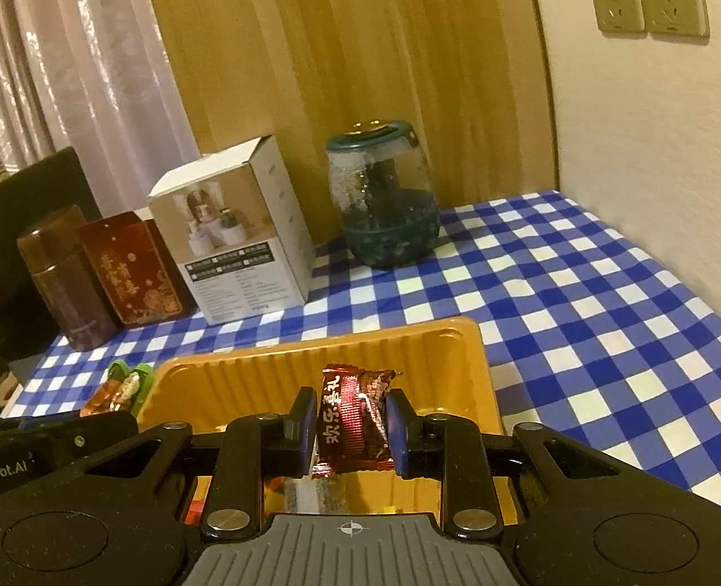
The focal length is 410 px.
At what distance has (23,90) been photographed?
3.318 feet

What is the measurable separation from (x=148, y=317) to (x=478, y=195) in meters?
0.510

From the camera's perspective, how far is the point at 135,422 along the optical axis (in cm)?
18.4

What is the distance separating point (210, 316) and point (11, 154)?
4.701 feet

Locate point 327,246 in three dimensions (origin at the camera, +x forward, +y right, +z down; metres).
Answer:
(0.601, -0.047, -0.067)

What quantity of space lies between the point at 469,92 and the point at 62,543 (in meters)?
0.604

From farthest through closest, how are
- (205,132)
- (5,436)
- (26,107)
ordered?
(26,107), (205,132), (5,436)

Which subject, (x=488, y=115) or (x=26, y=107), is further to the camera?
(x=26, y=107)

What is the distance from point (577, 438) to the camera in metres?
0.258

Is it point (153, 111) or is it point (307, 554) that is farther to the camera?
point (153, 111)

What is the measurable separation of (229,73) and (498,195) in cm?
42.3

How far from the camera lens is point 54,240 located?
45.7cm

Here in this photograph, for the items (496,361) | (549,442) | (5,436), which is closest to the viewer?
(549,442)

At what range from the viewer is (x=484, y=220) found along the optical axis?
0.563 m

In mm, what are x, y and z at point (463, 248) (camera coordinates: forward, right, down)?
(514, 129, -56)

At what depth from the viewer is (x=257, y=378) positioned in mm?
331

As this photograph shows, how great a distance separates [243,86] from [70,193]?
58.0 centimetres

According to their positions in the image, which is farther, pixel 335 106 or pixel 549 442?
pixel 335 106

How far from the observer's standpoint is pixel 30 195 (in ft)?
2.053

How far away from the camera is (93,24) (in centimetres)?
100.0

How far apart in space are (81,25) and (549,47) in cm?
146.3

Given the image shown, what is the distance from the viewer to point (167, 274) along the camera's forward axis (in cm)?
50.2

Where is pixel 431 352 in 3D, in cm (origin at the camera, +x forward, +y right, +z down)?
(30.2, 5.2, 4.3)
